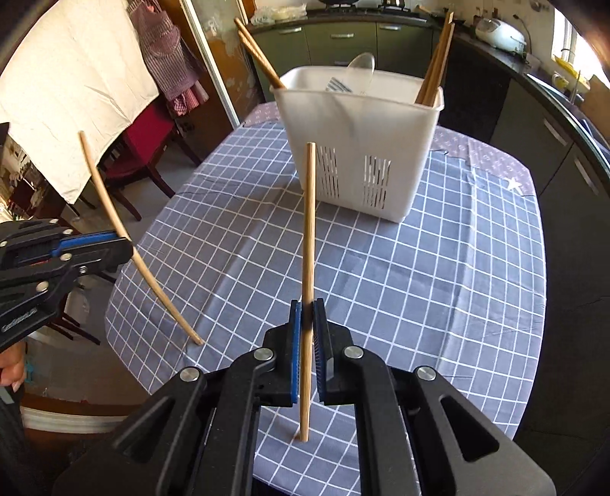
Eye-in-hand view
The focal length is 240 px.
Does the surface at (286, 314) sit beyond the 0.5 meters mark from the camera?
No.

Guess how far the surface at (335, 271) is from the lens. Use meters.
The camera is 0.250 meters from the surface at (335, 271).

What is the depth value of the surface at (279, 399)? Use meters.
Roughly 0.066 meters.

